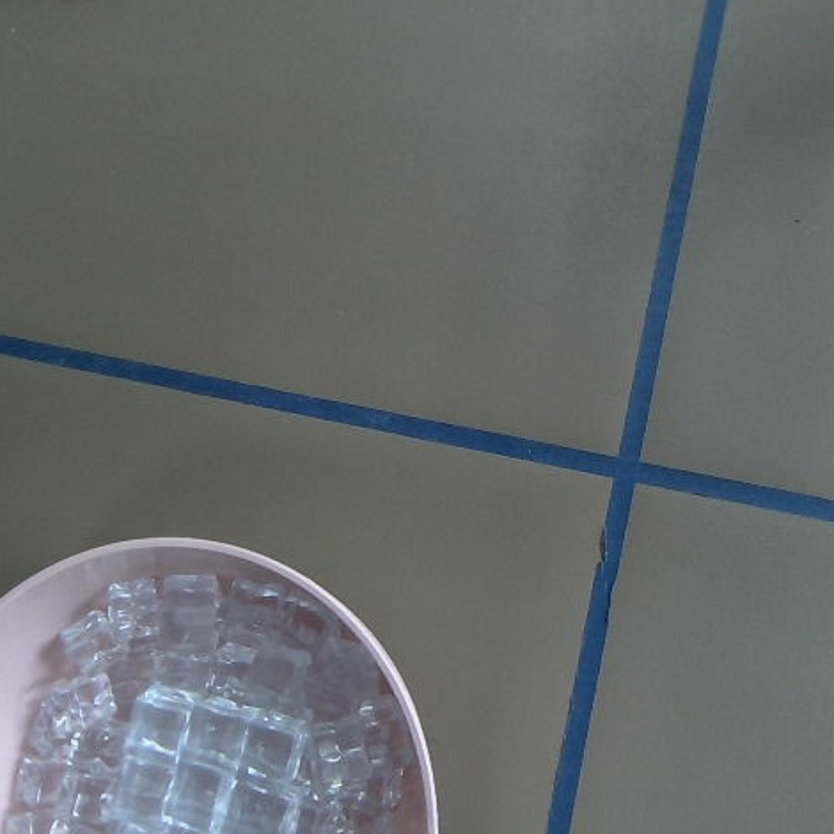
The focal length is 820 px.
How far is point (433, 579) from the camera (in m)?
0.388
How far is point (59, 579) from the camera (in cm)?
31.3
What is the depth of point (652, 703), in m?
0.371
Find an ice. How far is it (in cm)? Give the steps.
Position in the image: (274, 744)
Endpoints: (247, 741), (302, 754)
Size in pixels = sqrt((302 - 247)^2 + (754 - 741)^2) = 57 px
True size: about 2.3 cm
Depth = focal length * true size / size in pixels = 820 * 2.3 / 57 = 33.1 cm
